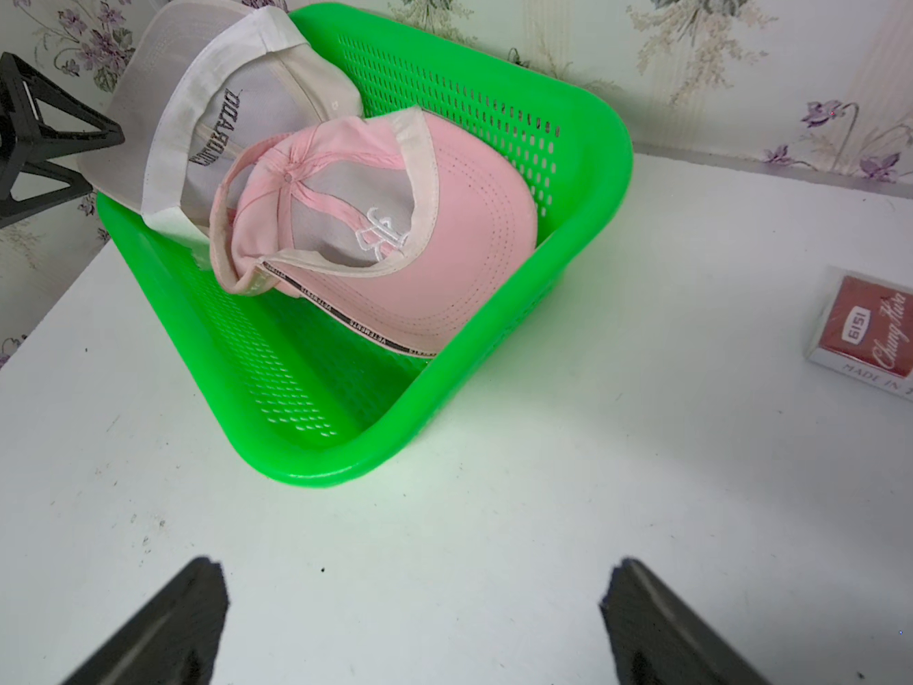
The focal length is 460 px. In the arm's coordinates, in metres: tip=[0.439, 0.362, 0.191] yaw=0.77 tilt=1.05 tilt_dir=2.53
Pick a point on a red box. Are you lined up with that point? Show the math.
Red box: at (909, 340)
Spot straight below the gripper: (509, 612)
Gap right in the image ≈ 0.215 m
Gap up in the image ≈ 0.112 m
Image right, in the arm's axes = (cos(yaw), sin(yaw)) = (cos(0.77), sin(0.77)) = (0.718, 0.696)
Image up, in the arm's axes = (-sin(yaw), cos(yaw)) = (-0.696, 0.718)
Move = gap right * image right + gap up * image up = 0.215 * (0.718, 0.696) + 0.112 * (-0.696, 0.718) = (0.076, 0.230) m
Goal = tip + move = (0.439, 0.362) + (0.076, 0.230) = (0.515, 0.592) m
Length of the move = sqrt(0.076^2 + 0.230^2) = 0.242 m
Lined up (within 0.02 m)? 0.242 >= 0.02, so no
